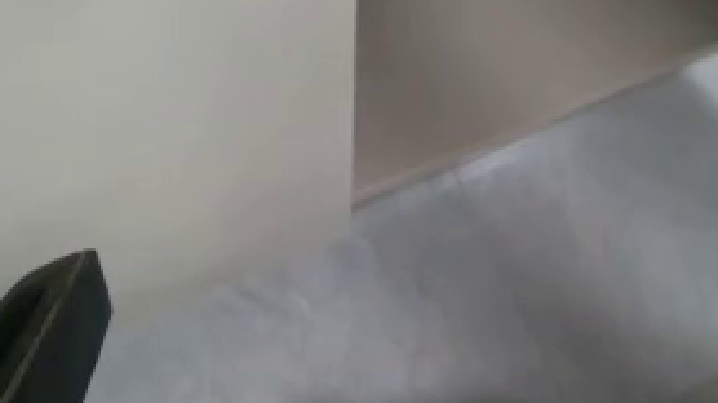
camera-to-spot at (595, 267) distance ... 28 in.
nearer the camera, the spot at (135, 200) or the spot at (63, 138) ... The spot at (63, 138).
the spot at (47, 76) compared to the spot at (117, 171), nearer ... The spot at (47, 76).
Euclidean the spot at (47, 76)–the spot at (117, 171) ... 4 in.
